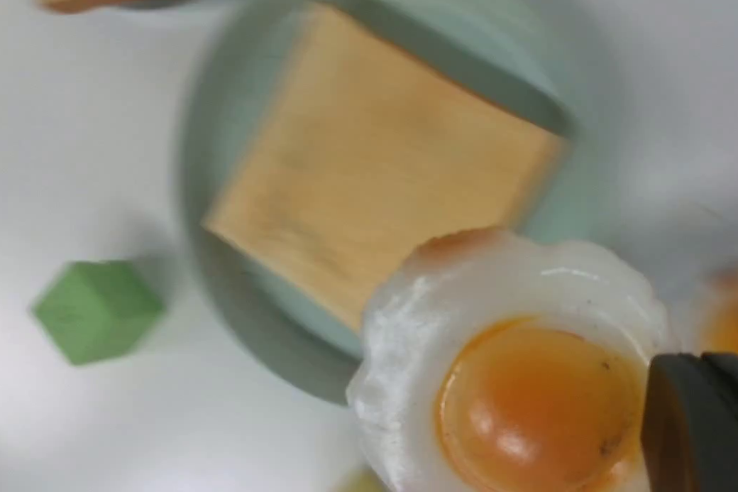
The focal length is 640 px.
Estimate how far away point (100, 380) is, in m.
0.332
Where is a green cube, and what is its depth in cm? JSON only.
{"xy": [98, 309], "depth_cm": 29.5}
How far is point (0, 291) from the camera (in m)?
0.351
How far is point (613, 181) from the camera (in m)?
0.261
